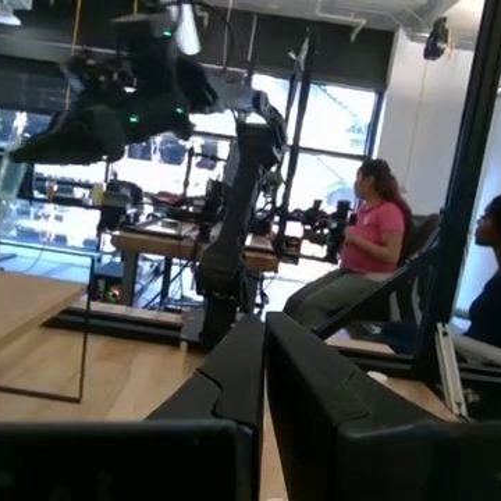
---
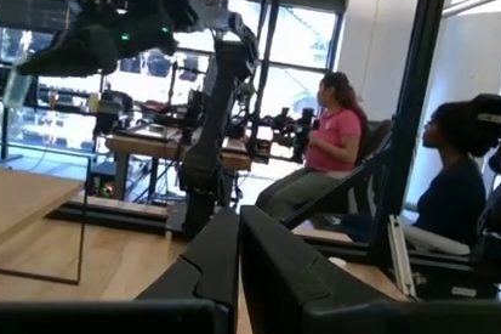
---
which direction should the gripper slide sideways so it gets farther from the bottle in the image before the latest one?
Right
